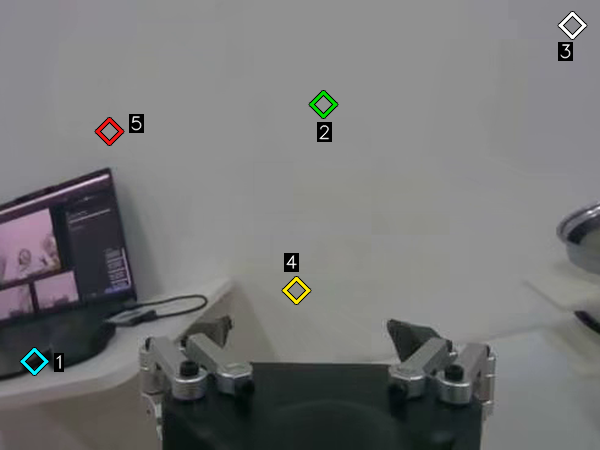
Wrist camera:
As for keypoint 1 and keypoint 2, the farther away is keypoint 2.
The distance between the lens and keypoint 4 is 0.73 meters.
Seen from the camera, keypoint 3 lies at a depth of 0.59 meters.
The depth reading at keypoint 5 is 0.78 meters.
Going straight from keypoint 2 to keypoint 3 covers 0.38 meters.
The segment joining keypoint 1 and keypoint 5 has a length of 0.45 meters.
